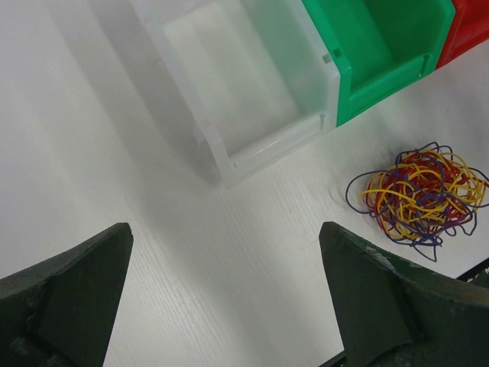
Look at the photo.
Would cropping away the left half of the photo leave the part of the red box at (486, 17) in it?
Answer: yes
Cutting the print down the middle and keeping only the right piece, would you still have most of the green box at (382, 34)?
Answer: yes
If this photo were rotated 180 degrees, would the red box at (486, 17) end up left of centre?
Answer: yes
